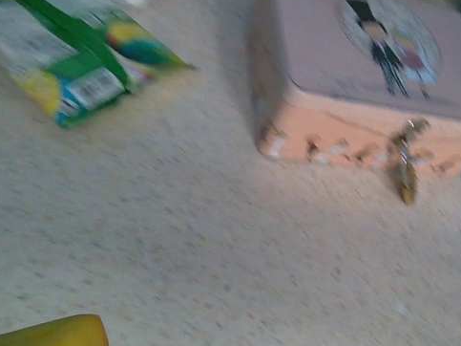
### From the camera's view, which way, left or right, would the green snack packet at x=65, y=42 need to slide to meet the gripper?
right

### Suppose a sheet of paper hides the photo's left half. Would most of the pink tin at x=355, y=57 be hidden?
no

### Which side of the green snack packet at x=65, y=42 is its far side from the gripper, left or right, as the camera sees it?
left

